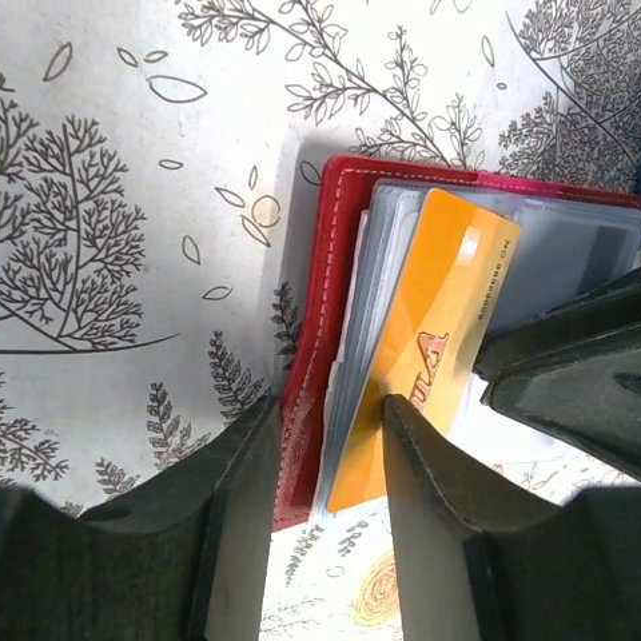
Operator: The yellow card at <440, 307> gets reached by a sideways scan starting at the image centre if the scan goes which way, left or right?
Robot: right
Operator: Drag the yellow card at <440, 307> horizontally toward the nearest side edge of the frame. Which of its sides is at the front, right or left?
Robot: right
